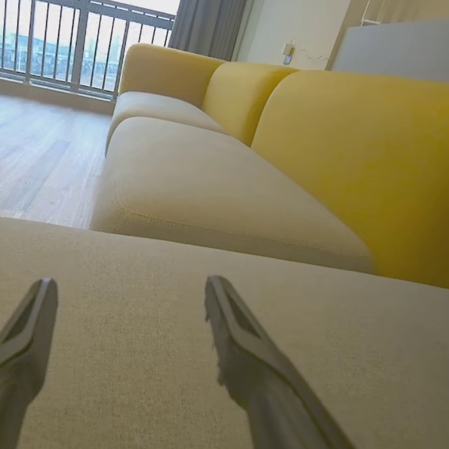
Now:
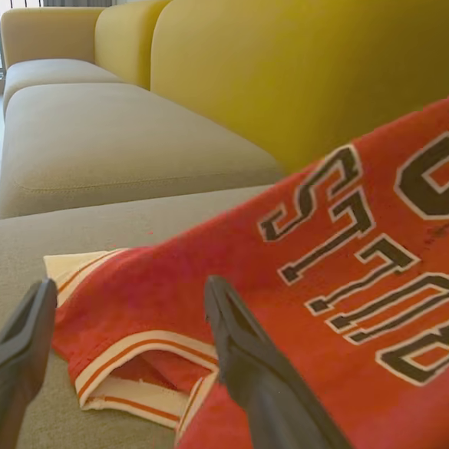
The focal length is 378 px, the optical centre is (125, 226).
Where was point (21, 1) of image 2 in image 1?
[149, 38]
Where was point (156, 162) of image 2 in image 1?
[251, 220]
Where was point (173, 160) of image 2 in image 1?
[268, 223]
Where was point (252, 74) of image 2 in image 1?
[366, 163]
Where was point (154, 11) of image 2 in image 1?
[275, 77]
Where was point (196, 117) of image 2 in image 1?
[295, 187]
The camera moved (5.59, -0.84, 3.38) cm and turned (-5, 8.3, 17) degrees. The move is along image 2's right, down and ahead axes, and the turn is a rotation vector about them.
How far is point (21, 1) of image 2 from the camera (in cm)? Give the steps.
Match in image 1: (149, 38)
Lens distortion: small
Without the rotation = (149, 38) rotated by (5, -8.3, -17) degrees = (30, 2)
Disparity in x = 30 - 21 = 9 px, too small to triangulate
Estimated depth: about 283.9 cm
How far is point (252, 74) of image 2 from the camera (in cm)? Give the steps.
Match in image 1: (366, 163)
Lens distortion: too large to triangulate
Estimated depth: about 82.2 cm
